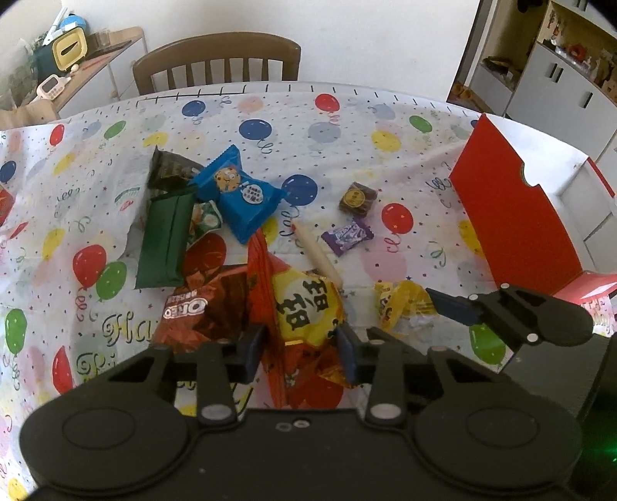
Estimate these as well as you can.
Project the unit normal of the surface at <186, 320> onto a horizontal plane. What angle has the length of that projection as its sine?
25 deg

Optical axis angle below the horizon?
57 deg

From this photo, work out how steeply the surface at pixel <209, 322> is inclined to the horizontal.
36 deg

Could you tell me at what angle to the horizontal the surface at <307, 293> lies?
13 deg

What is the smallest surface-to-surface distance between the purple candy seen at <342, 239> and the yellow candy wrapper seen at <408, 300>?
0.045 m

